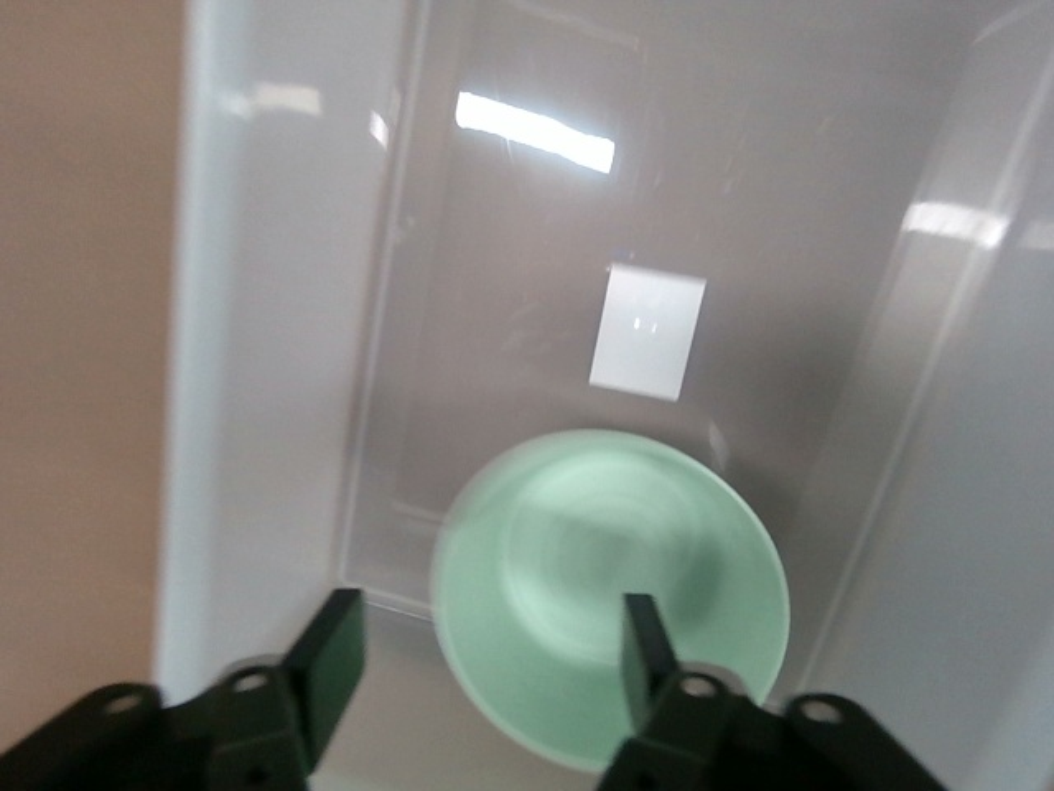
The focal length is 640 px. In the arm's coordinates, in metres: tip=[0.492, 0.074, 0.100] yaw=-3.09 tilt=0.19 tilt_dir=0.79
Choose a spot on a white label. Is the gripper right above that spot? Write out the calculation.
White label: pixel (649, 317)
Spot straight below the gripper: (542, 499)
Error right in the picture ≈ 0.042 m
Error up in the picture ≈ 0.075 m
Picture right, in the arm's axes = (cos(yaw), sin(yaw)) = (cos(-3.09), sin(-3.09)) = (-0.999, -0.052)
Picture up, in the arm's axes = (-sin(yaw), cos(yaw)) = (0.052, -0.999)
Move = error right × picture right + error up × picture up = 0.042 × (-0.999, -0.052) + 0.075 × (0.052, -0.999) = (-0.038, -0.077) m
New position = tip + move = (0.492, 0.074) + (-0.038, -0.077) = (0.454, -0.003) m
Length of the move = √((-0.038)² + (-0.077)²) = 0.086 m
Lined up (within 0.02 m)? 0.086 ≥ 0.02, so no
